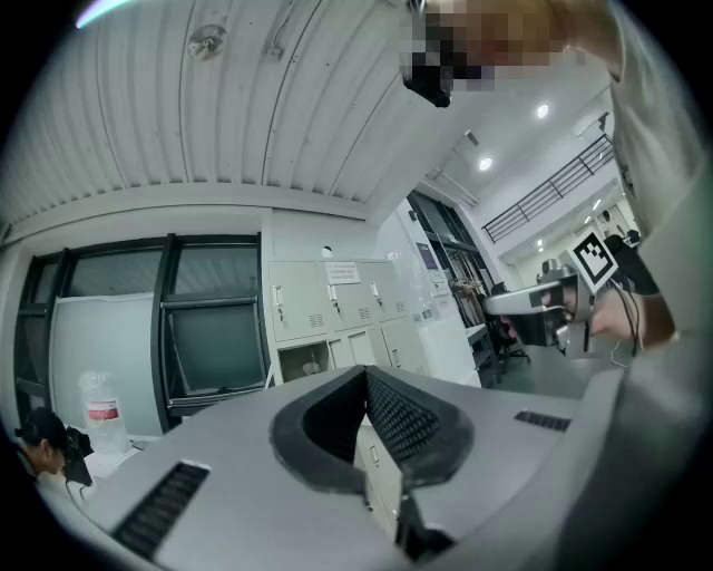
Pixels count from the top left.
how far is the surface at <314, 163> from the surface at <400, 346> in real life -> 1.75 m
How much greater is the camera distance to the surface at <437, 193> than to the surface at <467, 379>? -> 3.54 m
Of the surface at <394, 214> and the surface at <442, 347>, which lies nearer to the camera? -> the surface at <442, 347>
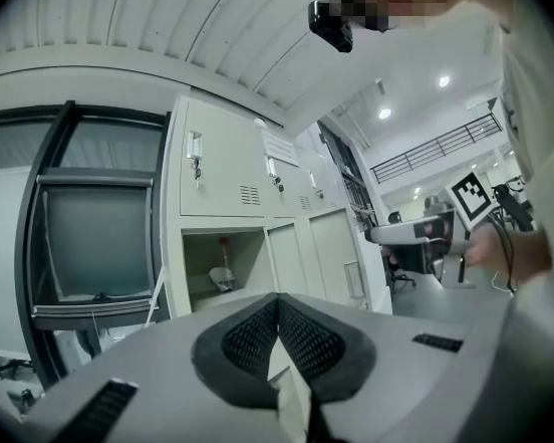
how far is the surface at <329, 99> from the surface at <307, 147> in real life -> 0.74 m
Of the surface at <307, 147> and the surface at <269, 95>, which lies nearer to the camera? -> the surface at <269, 95>
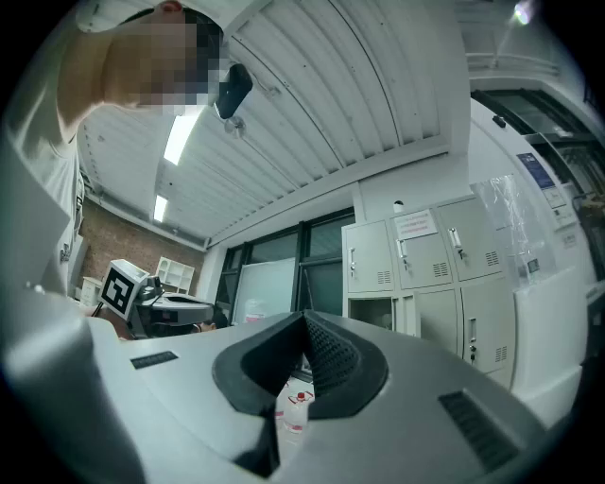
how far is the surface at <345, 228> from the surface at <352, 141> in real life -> 1.12 m
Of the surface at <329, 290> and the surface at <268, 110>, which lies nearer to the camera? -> the surface at <268, 110>
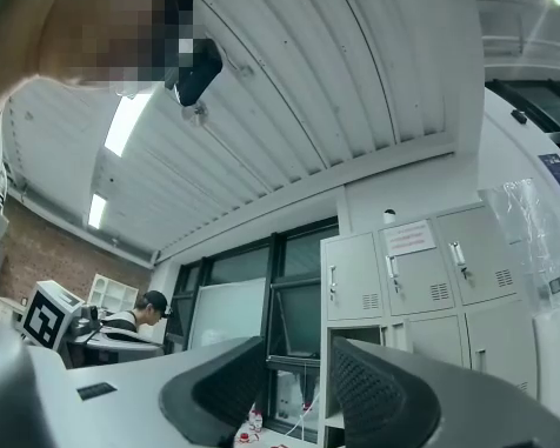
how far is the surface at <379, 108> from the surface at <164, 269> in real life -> 4.60 m
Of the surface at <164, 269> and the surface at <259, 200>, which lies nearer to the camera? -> the surface at <259, 200>
